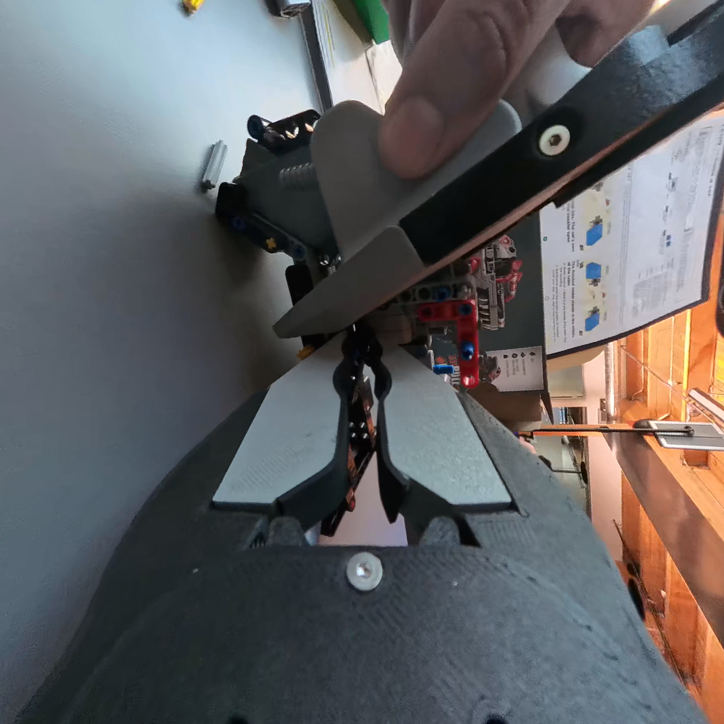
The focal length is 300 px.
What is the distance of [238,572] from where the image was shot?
0.049 m

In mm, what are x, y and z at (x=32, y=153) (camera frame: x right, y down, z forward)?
(-82, -52, 76)

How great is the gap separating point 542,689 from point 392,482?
0.039m

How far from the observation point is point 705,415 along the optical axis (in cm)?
411.0

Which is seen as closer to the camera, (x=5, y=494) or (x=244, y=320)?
(x=5, y=494)

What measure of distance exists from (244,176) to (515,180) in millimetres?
96

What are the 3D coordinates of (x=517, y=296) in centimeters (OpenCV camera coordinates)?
(16.6, -6.9, 32.4)

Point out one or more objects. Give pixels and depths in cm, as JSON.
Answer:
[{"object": "thin black beam", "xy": [362, 431], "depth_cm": 14.7}, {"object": "printed sheet", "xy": [627, 255], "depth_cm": 46.0}, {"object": "grey table", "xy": [98, 195], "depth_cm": 8.7}]

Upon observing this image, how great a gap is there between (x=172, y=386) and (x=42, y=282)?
0.042 metres

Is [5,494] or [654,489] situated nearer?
[5,494]

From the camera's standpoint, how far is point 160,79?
10.7 cm

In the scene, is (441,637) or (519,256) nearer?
(441,637)

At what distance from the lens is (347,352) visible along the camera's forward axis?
11.9 cm

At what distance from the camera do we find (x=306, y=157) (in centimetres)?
10.8

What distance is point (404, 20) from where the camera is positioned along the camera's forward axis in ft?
0.319

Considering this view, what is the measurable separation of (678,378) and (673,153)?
6366mm

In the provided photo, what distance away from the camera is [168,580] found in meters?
0.052

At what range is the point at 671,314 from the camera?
0.533 metres
